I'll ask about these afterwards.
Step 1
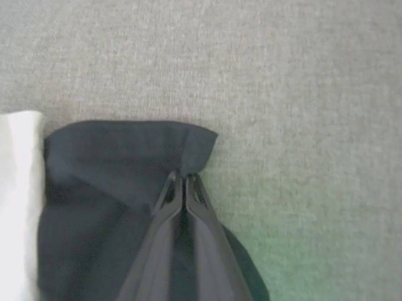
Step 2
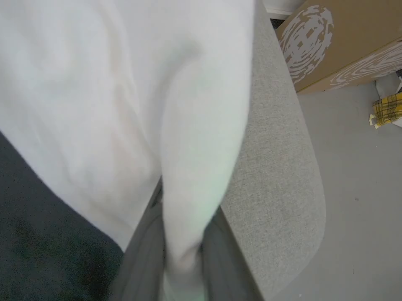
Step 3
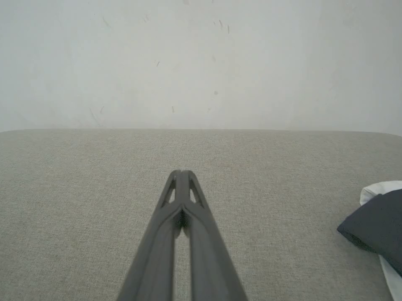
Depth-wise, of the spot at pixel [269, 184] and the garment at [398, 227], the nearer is the garment at [398, 227].
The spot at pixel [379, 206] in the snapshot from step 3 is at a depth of 215 millimeters.
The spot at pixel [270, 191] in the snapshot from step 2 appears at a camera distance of 191 millimeters.
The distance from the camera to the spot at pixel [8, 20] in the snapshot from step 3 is 482 millimeters.
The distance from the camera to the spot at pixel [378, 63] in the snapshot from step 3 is 519 millimeters.
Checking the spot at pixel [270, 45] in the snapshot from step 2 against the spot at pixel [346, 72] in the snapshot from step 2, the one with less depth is the spot at pixel [270, 45] in the snapshot from step 2.
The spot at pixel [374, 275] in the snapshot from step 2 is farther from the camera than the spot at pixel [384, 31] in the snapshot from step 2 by 216 millimeters.
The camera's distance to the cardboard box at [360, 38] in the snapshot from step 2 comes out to 467 millimeters.
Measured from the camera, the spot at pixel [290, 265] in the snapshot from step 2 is 188 millimeters away.
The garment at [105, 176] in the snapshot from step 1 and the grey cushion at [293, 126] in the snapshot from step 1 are 101 millimeters apart.
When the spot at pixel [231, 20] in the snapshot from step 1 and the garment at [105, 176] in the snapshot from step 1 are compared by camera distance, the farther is the spot at pixel [231, 20] in the snapshot from step 1.
